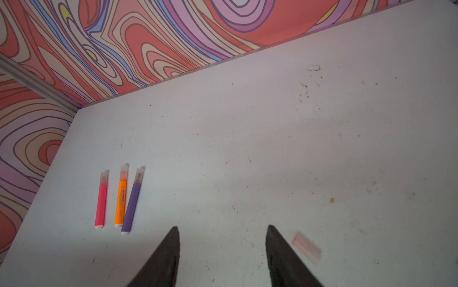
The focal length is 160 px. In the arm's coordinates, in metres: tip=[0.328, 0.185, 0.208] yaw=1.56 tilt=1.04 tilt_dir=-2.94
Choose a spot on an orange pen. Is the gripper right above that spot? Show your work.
Orange pen: at (124, 168)
Spot straight below the gripper: (259, 240)
Error right in the picture ≈ -0.322 m
Error up in the picture ≈ 0.156 m
Picture right, in the arm's axes = (cos(yaw), sin(yaw)) = (cos(1.56), sin(1.56)) = (0.011, 1.000)
Picture up, in the arm's axes = (-sin(yaw), cos(yaw)) = (-1.000, 0.011)
Move = error right · picture right + error up · picture up = -0.322 · (0.011, 1.000) + 0.156 · (-1.000, 0.011) = (-0.160, -0.320) m
Target = tip + move = (0.328, 0.185) + (-0.160, -0.320) = (0.168, -0.135) m
Distance to move = √((-0.160)² + (-0.320)²) = 0.358 m
Lined up (within 0.02 m)? 0.358 ≥ 0.02, so no
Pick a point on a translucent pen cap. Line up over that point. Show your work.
Translucent pen cap: at (140, 170)
Spot straight below the gripper: (259, 240)
Error right in the picture ≈ -0.266 m
Error up in the picture ≈ 0.142 m
Picture right, in the arm's axes = (cos(yaw), sin(yaw)) = (cos(1.56), sin(1.56)) = (0.011, 1.000)
Picture up, in the arm's axes = (-sin(yaw), cos(yaw)) = (-1.000, 0.011)
Move = error right · picture right + error up · picture up = -0.266 · (0.011, 1.000) + 0.142 · (-1.000, 0.011) = (-0.145, -0.264) m
Target = tip + move = (0.328, 0.185) + (-0.145, -0.264) = (0.183, -0.079) m
Distance to move = √((-0.145)² + (-0.264)²) = 0.301 m
Lined up to begin with (within 0.02 m)? 0.301 ≥ 0.02, so no
